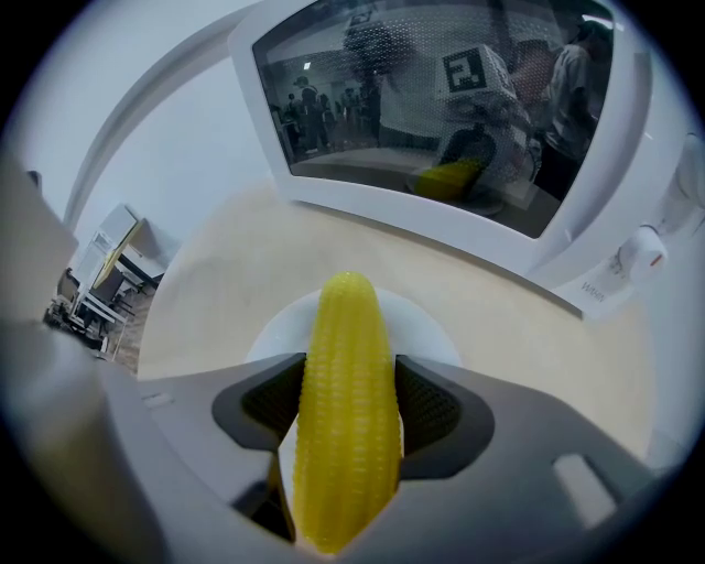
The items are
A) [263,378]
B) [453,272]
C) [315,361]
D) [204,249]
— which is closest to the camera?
[263,378]

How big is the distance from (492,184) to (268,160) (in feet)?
0.862

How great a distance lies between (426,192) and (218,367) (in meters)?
0.241

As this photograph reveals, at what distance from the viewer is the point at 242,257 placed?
0.194 meters

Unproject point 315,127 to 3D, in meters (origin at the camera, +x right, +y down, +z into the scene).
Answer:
(-0.037, -0.147, 0.128)

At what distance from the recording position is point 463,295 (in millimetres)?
130

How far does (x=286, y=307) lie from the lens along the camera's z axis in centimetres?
13.1

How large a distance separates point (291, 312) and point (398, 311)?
8.4cm

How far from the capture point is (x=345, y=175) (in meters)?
0.158

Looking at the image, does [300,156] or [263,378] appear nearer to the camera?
[263,378]

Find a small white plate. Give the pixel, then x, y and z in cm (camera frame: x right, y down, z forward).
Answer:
(426, 331), at (5.0, 3.7, 10.6)

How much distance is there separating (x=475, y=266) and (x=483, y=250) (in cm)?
2.4

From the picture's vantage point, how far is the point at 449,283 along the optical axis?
5.47 inches

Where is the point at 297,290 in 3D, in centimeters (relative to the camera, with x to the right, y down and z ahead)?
(-5.3, 1.3, 15.5)

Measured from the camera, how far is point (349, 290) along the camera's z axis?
113 millimetres

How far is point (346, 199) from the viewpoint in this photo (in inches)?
7.10

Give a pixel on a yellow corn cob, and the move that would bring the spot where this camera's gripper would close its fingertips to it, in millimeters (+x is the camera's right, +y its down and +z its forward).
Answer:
(345,331), offset (2, -20, -8)

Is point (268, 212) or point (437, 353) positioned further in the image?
point (268, 212)

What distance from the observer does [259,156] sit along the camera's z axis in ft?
1.561
